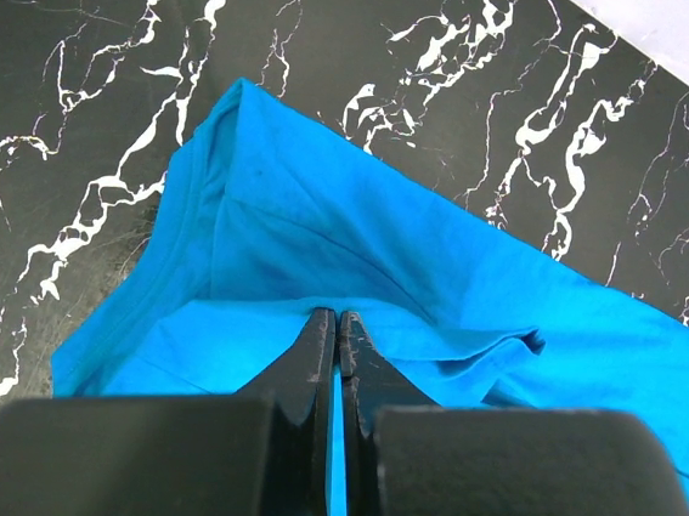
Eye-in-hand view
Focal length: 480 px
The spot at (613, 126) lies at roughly 0.338 m from the camera.
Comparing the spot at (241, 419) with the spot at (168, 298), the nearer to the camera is the spot at (241, 419).
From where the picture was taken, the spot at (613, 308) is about 0.332 m away.
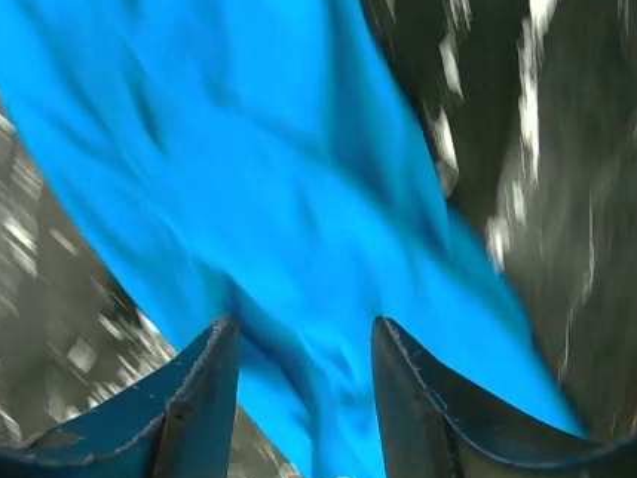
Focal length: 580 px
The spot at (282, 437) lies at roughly 0.309 m from the camera.
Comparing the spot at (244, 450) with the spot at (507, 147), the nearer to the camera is the spot at (507, 147).
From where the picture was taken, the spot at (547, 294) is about 0.287 m away.
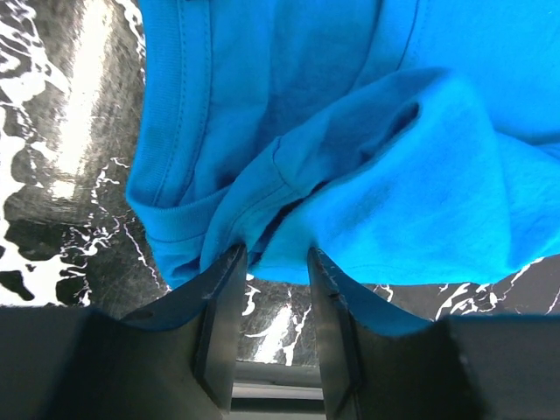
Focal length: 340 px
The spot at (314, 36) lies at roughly 0.126 m from the camera.
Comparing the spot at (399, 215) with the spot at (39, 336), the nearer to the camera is the spot at (39, 336).
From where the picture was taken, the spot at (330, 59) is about 0.131 m away.
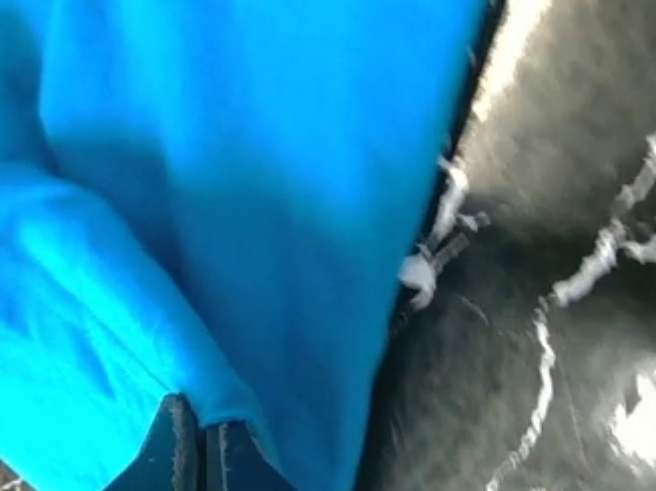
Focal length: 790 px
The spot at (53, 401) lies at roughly 0.192 m from the camera.
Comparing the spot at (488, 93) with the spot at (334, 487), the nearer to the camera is the spot at (488, 93).
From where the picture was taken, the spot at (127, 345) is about 0.162 m away.
